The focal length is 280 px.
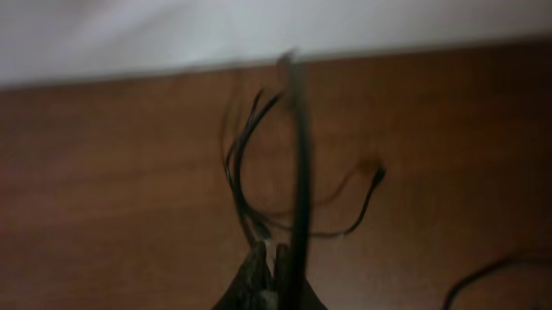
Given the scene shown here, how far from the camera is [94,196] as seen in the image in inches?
11.13

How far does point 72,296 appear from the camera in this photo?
0.865 ft

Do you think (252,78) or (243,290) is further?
(252,78)

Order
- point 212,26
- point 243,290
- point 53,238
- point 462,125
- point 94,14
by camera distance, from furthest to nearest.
point 462,125, point 53,238, point 212,26, point 94,14, point 243,290

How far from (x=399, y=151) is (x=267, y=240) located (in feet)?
0.585

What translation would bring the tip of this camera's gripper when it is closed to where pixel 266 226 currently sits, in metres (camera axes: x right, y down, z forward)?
(-0.008, 0.039, 0.196)

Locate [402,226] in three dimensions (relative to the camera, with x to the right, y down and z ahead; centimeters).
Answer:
(14.0, 7.9, 30.2)

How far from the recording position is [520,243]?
0.309 metres

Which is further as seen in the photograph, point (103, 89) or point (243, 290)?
point (103, 89)

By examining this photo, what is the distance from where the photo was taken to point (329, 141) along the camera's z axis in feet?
1.030

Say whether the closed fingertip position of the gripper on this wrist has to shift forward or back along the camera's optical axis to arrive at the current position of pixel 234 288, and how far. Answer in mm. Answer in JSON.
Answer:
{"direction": "back", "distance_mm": 32}

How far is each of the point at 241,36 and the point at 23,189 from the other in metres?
0.266

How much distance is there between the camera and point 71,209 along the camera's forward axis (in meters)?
0.279

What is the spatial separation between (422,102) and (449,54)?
80 mm

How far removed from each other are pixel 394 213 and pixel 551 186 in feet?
0.646

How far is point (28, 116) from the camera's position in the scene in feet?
0.963

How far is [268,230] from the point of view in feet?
0.951

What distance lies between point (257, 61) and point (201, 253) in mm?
216

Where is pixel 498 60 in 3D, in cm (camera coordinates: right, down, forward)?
(28.8, -12.0, 35.4)

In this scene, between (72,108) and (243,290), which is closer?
(243,290)

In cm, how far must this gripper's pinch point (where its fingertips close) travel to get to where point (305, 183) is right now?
21.1

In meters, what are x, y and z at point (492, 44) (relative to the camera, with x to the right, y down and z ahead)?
(0.280, -0.142, 0.356)

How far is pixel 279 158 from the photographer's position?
12.03 inches

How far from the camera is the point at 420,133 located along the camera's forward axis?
1.066 ft

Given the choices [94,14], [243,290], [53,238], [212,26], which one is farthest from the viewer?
[53,238]

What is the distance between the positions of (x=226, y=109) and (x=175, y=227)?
0.136 meters

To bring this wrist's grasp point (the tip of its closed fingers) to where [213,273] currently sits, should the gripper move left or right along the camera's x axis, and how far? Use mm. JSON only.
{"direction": "left", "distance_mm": 60}
